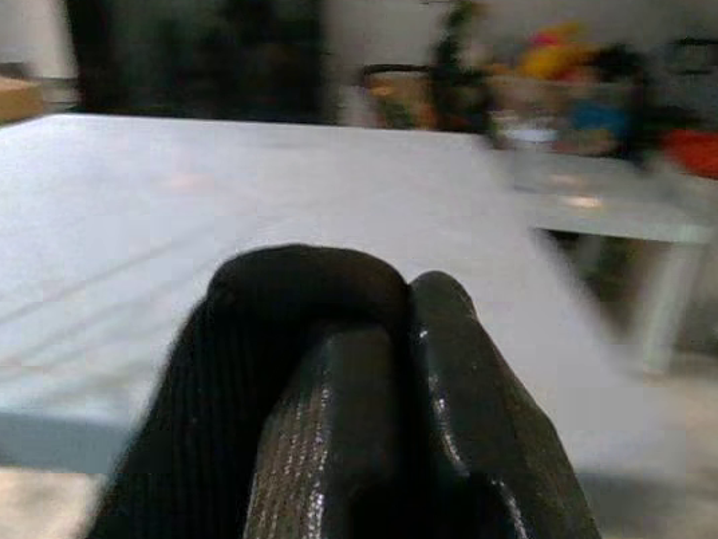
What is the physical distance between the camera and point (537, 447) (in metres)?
0.062

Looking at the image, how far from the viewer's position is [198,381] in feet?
0.231

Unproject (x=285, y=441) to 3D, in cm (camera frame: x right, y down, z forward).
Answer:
(-0.8, 2.0, 6.3)

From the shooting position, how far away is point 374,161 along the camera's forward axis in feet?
2.651

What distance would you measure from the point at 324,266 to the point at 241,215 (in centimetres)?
45.9

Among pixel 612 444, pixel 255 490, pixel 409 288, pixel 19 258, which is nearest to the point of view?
pixel 255 490

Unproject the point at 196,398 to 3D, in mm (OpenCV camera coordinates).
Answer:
(-21, 17, 69)

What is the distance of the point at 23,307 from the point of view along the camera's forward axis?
35.0 centimetres

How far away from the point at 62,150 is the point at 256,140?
28.3 cm

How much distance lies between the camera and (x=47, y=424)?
0.852 ft

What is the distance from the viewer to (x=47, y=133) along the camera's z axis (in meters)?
0.856

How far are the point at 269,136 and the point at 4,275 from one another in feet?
1.834

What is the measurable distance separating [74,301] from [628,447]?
0.343 meters

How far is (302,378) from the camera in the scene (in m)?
0.071

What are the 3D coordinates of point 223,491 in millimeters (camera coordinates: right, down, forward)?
(-16, 26, 62)

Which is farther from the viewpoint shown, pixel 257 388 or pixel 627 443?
pixel 627 443

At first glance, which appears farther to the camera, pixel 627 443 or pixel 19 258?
pixel 19 258

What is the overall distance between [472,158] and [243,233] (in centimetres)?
47.8

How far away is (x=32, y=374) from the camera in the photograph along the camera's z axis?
28.9 cm

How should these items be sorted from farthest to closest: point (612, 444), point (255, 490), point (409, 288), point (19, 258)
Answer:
1. point (19, 258)
2. point (612, 444)
3. point (409, 288)
4. point (255, 490)

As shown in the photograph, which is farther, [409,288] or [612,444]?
[612,444]

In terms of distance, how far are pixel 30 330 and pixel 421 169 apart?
573mm

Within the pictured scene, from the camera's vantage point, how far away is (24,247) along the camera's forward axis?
1.434 feet
